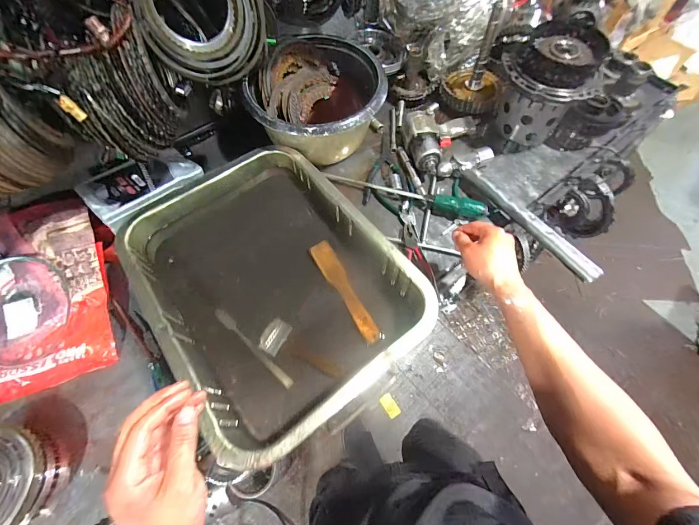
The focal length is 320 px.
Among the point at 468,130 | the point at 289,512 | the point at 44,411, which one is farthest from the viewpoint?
the point at 289,512

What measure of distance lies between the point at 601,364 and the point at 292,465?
139.0 cm

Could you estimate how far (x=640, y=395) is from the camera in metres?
1.31

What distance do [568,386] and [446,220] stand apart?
1.320 feet

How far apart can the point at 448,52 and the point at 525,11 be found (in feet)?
0.68

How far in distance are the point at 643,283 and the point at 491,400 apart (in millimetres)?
907

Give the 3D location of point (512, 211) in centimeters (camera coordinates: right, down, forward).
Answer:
(33.1, -10.4, 64.5)

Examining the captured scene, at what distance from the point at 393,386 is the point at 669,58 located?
8.140ft

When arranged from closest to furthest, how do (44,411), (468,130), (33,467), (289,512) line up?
(33,467)
(44,411)
(468,130)
(289,512)

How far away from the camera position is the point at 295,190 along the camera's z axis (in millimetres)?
703

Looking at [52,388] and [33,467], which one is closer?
[33,467]

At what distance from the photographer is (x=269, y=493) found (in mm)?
1228

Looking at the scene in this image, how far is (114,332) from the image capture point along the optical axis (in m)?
0.62

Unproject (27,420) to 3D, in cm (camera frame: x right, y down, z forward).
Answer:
(-60.2, 29.5, 59.3)

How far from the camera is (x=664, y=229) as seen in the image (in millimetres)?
1499

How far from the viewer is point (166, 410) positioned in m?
0.29

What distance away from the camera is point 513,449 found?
1265 millimetres

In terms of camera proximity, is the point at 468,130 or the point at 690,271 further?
the point at 690,271

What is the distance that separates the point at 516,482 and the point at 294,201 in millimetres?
1351

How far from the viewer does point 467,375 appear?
137.4cm

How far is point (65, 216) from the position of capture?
2.165 feet

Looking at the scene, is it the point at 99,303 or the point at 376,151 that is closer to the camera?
the point at 99,303

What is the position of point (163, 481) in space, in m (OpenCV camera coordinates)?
(-0.158, 0.186, 0.270)
